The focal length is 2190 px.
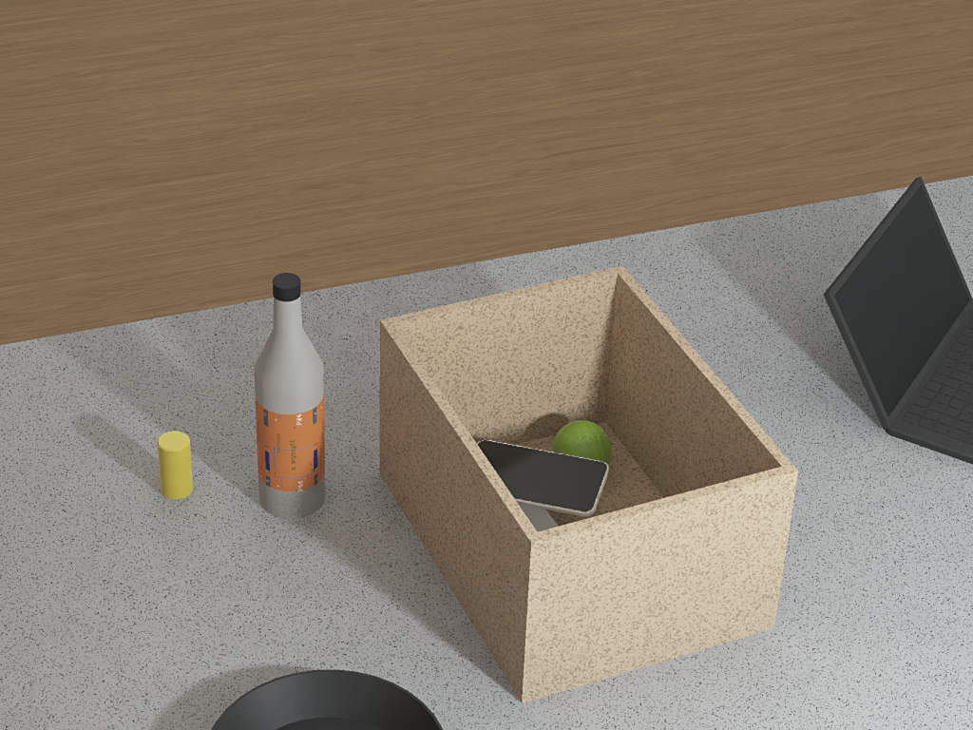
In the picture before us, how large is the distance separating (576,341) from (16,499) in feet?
2.19

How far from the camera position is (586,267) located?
2.91m

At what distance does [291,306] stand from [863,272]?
2.404ft

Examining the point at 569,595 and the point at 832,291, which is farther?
the point at 832,291

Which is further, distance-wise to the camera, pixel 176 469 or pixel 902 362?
pixel 902 362

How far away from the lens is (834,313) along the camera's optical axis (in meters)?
2.59

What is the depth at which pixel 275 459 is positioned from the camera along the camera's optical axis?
2.44 m

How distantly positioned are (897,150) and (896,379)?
1.88m

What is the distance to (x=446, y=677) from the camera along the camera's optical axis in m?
2.29

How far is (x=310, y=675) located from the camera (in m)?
2.23

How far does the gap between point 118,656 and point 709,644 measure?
24.61 inches

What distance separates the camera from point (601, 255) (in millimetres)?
2938

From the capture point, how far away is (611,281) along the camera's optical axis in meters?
2.52

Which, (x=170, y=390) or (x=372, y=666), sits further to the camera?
(x=170, y=390)

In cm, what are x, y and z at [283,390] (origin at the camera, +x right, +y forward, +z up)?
(-22.0, 237.5, -2.7)

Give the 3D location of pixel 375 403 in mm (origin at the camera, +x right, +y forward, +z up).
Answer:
(-134, 2661, -47)

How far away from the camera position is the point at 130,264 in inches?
158.88

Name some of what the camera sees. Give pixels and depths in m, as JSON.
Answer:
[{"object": "phone", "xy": [548, 477], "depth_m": 2.469}]
